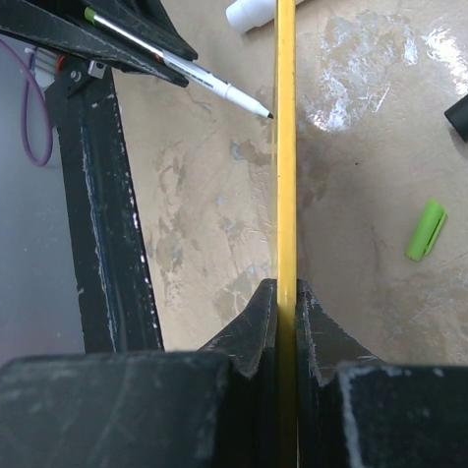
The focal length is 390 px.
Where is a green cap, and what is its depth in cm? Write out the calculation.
Pixel: (435, 215)
Opposite edges: (413, 260), (439, 203)
Span in pixels = sqrt((439 - 413)**2 + (260 - 203)**2) = 63 px
Physical span ~ 4.1 cm
Distance = focal length * physical span / span in pixels = 390 * 4.1 / 63 = 25.4 cm
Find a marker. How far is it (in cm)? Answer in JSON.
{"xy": [201, 76], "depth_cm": 23.4}
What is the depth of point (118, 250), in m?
0.422
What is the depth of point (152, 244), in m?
0.402
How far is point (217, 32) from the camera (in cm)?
38.8
